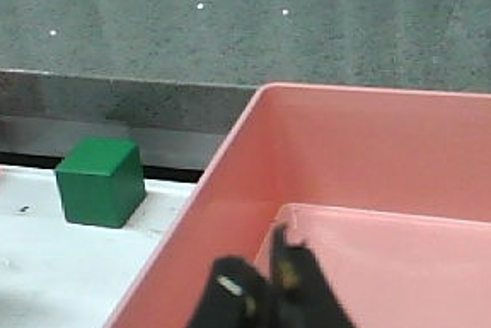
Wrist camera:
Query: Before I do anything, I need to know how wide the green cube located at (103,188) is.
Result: About 2.5 in across.
